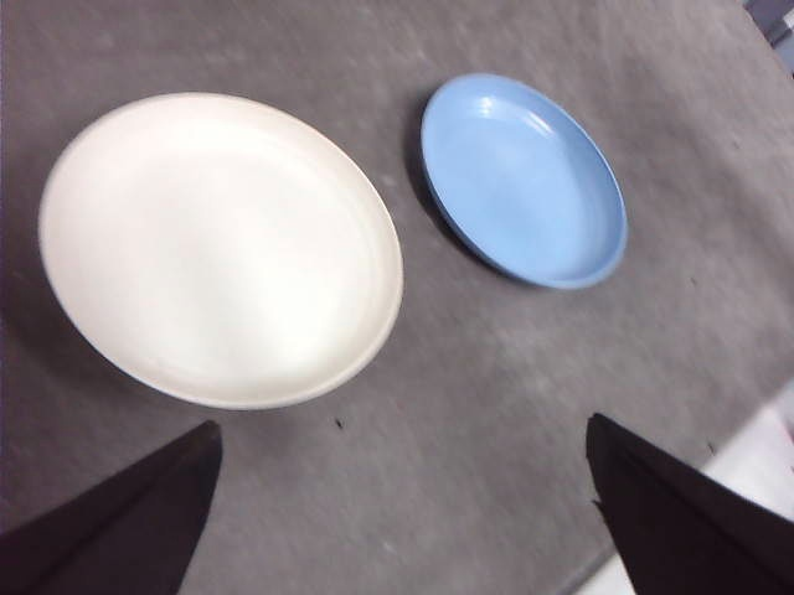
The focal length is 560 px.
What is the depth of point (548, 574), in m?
0.360
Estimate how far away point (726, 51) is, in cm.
80.7
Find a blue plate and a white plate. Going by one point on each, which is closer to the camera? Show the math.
Blue plate: at (522, 182), depth ≈ 49.7 cm
White plate: at (221, 248), depth ≈ 34.9 cm
Compare the depths: 34.9 < 49.7
Closer: white plate
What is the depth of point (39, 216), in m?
0.312
